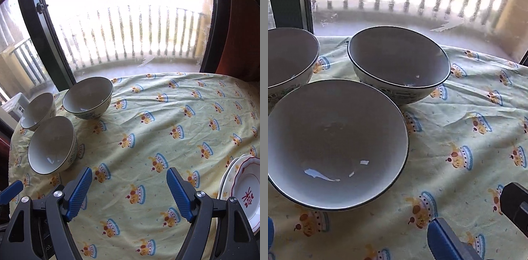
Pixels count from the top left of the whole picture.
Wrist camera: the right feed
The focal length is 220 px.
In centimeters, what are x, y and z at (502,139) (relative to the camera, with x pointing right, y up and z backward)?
(16.1, -0.9, -31.0)

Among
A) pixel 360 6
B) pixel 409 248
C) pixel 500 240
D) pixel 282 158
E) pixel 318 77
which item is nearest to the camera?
pixel 282 158

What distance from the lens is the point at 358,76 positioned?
24.1cm

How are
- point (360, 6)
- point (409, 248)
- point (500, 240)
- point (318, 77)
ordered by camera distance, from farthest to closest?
point (360, 6) → point (318, 77) → point (500, 240) → point (409, 248)

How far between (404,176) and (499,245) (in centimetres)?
15.1

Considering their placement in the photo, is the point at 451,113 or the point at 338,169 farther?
the point at 451,113

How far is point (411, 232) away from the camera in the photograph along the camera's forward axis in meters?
0.208

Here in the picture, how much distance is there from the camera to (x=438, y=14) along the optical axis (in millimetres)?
559

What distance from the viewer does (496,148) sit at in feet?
0.977

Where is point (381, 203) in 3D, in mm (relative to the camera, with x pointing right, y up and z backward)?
(-15, -76, -220)

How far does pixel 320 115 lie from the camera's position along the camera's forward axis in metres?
0.209

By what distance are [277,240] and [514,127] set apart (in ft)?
1.219

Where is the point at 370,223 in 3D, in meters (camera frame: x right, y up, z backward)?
(-0.025, -0.092, -0.204)

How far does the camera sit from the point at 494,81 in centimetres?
39.1

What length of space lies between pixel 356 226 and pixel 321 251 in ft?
0.142

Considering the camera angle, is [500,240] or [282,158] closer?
[282,158]

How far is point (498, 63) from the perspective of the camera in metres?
0.429

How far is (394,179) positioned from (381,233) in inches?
2.94

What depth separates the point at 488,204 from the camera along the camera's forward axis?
24.9 centimetres

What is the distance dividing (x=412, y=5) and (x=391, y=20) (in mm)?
75

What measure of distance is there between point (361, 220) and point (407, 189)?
2.41 inches

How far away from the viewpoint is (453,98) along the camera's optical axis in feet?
1.095

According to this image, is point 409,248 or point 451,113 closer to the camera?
point 409,248
